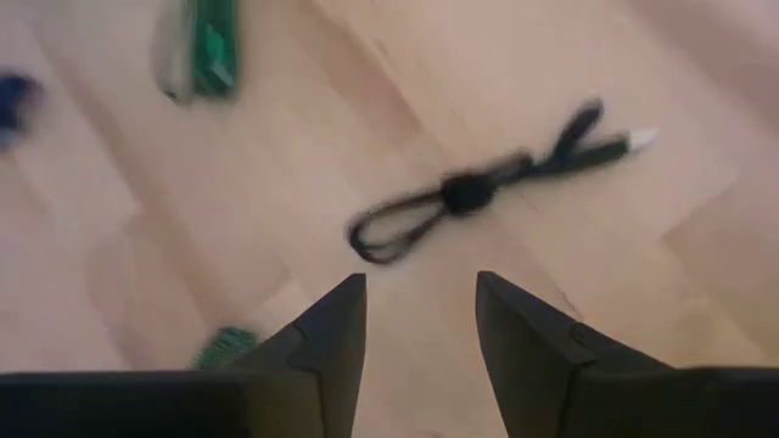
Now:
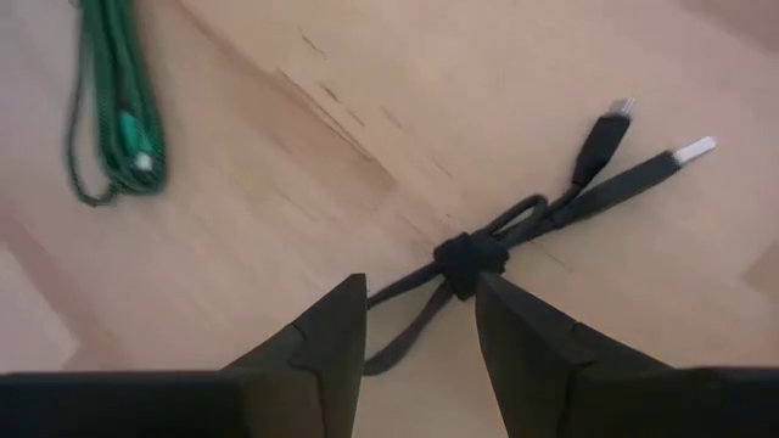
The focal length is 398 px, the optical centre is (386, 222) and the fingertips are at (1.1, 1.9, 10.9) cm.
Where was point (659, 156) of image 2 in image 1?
[617, 144]
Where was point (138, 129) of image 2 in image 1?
[220, 46]
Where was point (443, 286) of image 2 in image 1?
[442, 208]
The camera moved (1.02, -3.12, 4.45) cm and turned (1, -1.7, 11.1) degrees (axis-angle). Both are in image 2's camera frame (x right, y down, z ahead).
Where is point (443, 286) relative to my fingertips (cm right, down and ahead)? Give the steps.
Match in image 1: (442, 208)
Lens distortion: small
Without the rotation = (442, 208) rotated by (-1, 1.7, -11.1) degrees = (451, 203)
Disparity in y = 203 - 286 = -83 px
Pixels from centre = 203 - 222 = -19 px
Depth = (focal length * move down - pixels from centre * move ahead) / disparity = (398 * (-3.12) - (-19) * 4.45) / (-83) = (-1241.76 - (-84.55)) / (-83) = -1157.21 / (-83) = 13.9 cm
Right of the camera = (x - centre x) * depth / focal length = (443 - 386) * 13.9 / 398 = 2.0 cm
Down from the camera = (y - centre y) * depth / focal length = (286 - 222) * 13.9 / 398 = 2.2 cm
Offset = (right, down, depth) - fingertips = (2.0, 2.2, 13.9) - (1.1, 1.9, 10.9) = (0.9, 0.3, 3.0) cm
Is that point where the fingertips would close? no
